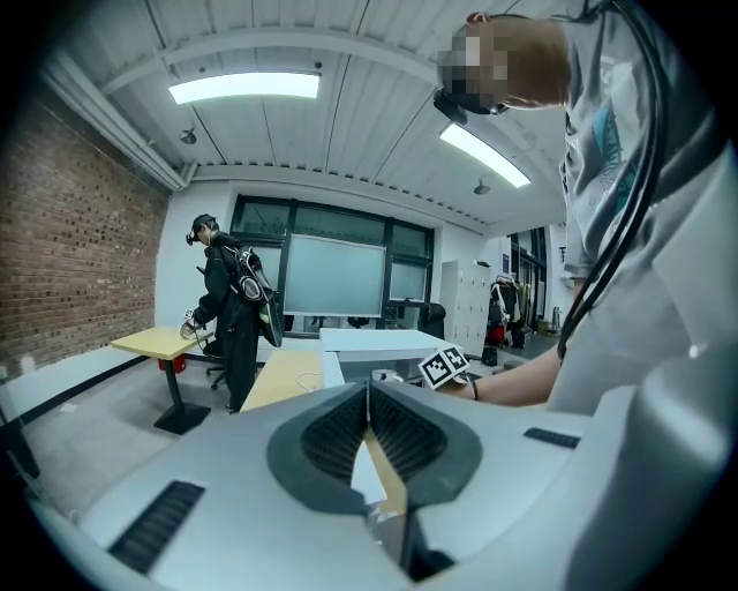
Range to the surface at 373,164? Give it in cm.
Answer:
207.2 centimeters.
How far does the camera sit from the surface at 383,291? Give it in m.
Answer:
3.144 meters.
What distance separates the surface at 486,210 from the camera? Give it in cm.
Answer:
283.1 centimeters.
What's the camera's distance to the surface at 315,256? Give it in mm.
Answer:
2757 millimeters.
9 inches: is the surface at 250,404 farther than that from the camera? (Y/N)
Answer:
Y.
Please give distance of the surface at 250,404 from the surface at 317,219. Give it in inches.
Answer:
115.0 inches.
